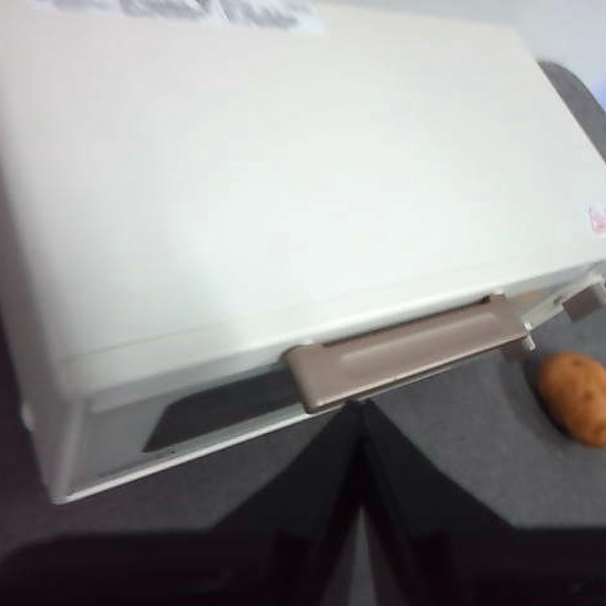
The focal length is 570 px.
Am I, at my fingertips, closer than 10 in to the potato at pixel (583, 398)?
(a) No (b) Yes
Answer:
a
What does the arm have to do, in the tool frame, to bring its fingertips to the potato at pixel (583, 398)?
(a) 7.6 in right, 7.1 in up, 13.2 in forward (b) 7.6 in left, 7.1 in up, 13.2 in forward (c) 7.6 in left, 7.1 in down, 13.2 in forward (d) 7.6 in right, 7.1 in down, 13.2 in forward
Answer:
d
